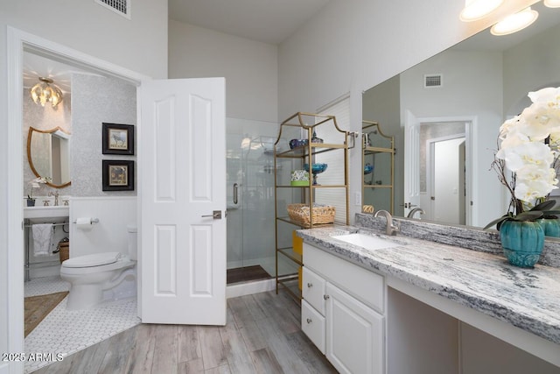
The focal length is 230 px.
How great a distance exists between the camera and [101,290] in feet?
7.62

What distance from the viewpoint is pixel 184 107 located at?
196 cm

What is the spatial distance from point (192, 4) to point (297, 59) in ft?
4.13

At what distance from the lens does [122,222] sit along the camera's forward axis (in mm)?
2904

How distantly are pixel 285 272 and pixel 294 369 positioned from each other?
4.51 ft

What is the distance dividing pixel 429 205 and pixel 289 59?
2.50m

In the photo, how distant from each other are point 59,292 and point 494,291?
3.73 metres

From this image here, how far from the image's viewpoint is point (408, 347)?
3.52ft

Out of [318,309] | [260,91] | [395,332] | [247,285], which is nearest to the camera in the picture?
[395,332]

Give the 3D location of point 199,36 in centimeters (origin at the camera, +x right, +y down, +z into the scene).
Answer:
(-100, -188, 290)

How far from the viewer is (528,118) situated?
87 centimetres

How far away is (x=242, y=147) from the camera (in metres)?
2.99

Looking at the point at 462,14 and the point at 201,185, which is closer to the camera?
the point at 462,14

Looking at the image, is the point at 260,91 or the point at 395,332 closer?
the point at 395,332

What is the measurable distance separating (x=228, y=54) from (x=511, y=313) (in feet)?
11.3

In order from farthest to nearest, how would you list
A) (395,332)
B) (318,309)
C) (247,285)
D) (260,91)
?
1. (260,91)
2. (247,285)
3. (318,309)
4. (395,332)

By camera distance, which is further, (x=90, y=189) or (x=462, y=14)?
(x=90, y=189)

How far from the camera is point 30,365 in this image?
150cm

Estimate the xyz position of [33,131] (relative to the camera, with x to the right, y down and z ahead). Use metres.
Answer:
(-3.29, -0.74, 3.11)

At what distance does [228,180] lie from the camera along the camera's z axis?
2.94 m

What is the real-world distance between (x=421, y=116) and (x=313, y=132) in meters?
1.05

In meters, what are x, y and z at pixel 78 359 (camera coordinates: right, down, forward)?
(-1.36, 1.16, 1.57)

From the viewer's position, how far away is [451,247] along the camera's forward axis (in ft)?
4.10
